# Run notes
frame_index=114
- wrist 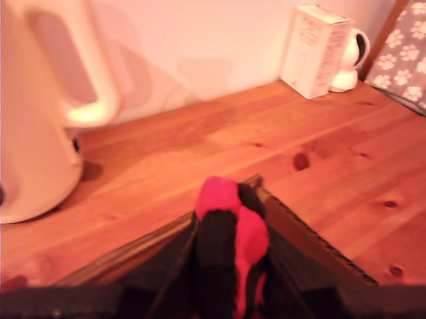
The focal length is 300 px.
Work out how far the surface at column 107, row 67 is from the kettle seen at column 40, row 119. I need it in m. Roughly 0.085 meters in a straight line.
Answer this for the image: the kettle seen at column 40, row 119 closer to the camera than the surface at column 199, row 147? yes
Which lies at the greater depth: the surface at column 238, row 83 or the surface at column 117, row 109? The surface at column 238, row 83 is the more distant one.
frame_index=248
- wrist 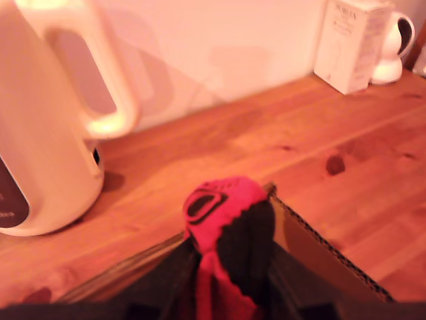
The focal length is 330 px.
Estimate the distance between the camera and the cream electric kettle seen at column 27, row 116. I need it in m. Approximately 0.306 meters.
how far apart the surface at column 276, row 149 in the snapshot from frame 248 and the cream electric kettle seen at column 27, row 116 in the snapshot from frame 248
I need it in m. Just about 0.335 meters.
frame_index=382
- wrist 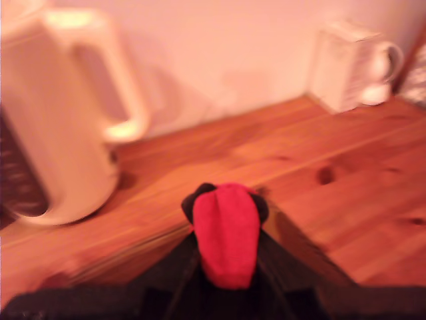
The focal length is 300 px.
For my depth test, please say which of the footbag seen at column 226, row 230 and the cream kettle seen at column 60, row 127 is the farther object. I'd go with the cream kettle.
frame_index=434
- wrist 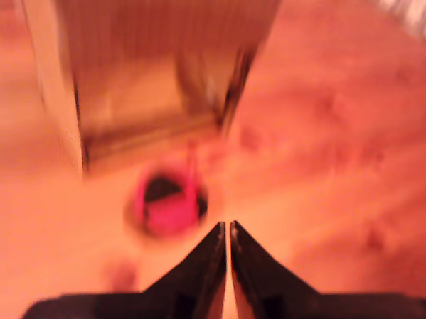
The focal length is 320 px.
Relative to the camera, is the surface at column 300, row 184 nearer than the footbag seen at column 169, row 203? no
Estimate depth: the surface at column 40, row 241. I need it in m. The camera is 0.229 meters from the surface at column 40, row 241.
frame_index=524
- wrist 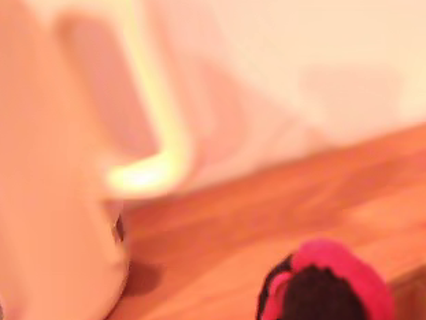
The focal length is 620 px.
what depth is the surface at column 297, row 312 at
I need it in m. 0.103 meters, roughly.
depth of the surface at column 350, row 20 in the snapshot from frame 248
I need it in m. Maybe 0.530 meters.
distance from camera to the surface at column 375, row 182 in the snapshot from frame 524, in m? 0.570 meters or so.
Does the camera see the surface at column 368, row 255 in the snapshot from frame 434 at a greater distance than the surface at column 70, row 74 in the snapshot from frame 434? yes
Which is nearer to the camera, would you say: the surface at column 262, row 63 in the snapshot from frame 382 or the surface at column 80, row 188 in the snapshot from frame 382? Going with the surface at column 80, row 188 in the snapshot from frame 382.
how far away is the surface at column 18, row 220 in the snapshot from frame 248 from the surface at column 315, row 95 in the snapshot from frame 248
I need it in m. Close to 0.499 meters.
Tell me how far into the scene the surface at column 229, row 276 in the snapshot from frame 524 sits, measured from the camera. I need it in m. The depth is 0.489 meters.
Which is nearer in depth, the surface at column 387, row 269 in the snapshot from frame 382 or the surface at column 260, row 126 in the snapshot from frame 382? Should be the surface at column 387, row 269 in the snapshot from frame 382.
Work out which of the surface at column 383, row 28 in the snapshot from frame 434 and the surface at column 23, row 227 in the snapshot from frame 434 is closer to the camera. Going with the surface at column 23, row 227 in the snapshot from frame 434.
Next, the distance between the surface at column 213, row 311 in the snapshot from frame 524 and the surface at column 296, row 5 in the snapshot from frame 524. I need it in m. It comes to 0.261 meters.
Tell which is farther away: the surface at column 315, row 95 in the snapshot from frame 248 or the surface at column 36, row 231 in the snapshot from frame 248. It would be the surface at column 315, row 95 in the snapshot from frame 248.
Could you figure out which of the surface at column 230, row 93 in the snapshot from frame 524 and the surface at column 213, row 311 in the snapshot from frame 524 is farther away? The surface at column 230, row 93 in the snapshot from frame 524 is more distant.
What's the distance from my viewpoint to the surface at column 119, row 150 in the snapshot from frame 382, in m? 0.530 meters, roughly.
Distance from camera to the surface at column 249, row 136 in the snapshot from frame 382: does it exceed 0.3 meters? yes
